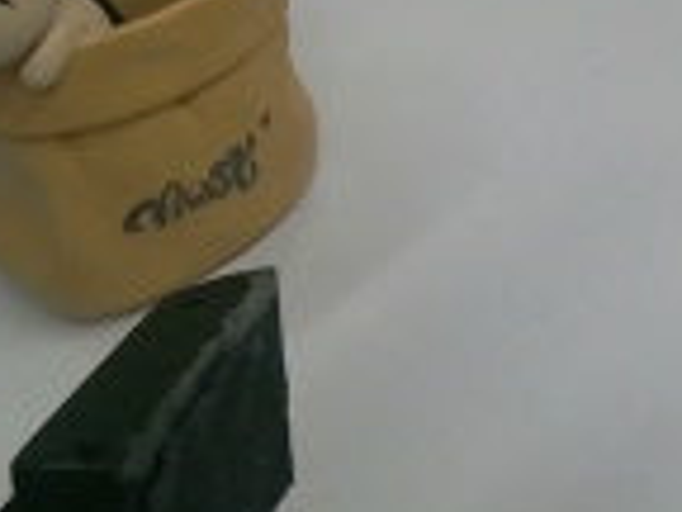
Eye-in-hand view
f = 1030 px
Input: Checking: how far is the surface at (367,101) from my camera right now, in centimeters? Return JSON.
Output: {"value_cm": 29.3}
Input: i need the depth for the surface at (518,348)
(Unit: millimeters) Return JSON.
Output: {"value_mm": 242}
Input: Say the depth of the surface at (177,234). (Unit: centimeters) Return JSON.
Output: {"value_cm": 24.0}
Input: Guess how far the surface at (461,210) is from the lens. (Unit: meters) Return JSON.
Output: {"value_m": 0.268}
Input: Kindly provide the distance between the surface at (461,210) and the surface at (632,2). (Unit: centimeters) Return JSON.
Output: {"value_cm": 9.8}
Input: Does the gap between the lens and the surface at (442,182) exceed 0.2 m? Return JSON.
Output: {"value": true}
